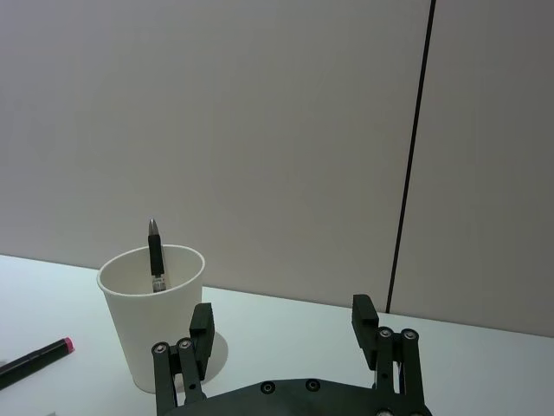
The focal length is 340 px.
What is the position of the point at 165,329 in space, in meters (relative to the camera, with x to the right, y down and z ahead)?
(-0.089, 0.100, 0.279)

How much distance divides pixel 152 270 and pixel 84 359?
0.131m

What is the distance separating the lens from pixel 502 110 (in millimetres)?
324

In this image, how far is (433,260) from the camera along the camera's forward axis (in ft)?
1.292

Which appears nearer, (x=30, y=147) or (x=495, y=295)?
(x=495, y=295)

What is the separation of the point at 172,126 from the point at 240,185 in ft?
0.356

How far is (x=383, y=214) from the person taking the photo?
0.390m

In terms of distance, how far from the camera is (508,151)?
13.18 inches

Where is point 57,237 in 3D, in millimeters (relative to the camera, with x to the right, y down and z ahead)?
(-334, 44, 521)

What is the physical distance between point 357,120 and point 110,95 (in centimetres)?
30.1

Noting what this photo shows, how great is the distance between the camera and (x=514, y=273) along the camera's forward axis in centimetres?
37.5

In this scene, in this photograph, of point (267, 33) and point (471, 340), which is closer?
point (267, 33)

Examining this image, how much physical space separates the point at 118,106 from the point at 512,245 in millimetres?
485

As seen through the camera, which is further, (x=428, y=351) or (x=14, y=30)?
(x=14, y=30)

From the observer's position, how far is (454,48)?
1.040 feet

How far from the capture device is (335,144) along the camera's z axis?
0.376 metres

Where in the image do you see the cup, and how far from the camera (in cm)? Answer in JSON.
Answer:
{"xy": [147, 328], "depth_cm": 27.3}

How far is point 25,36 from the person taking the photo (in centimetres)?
41.3
